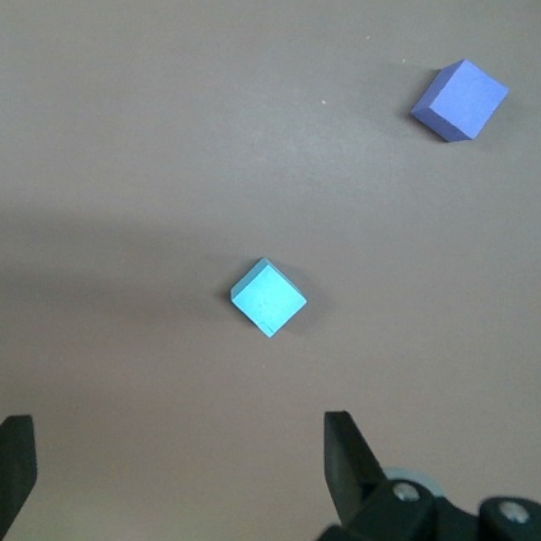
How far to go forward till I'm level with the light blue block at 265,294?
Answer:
~38.2cm
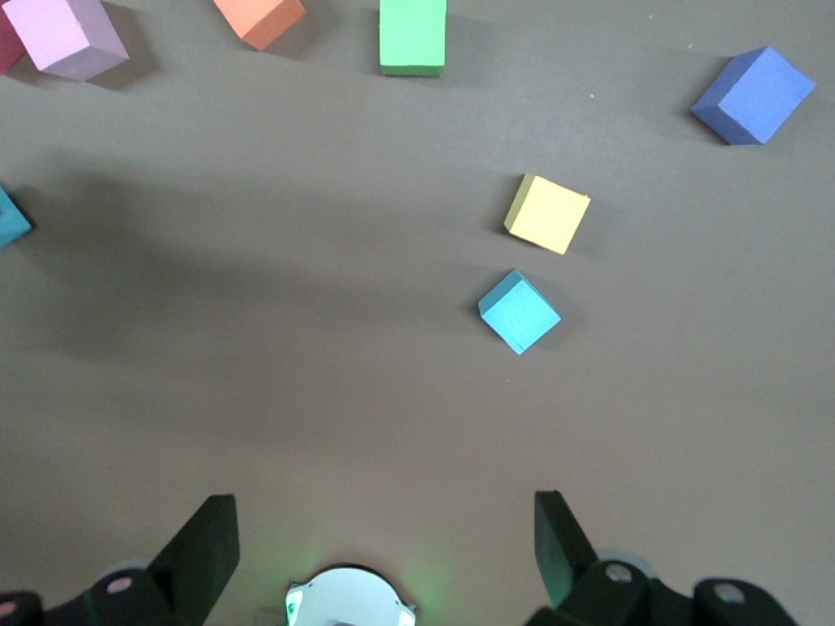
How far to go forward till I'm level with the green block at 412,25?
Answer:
~32.5cm
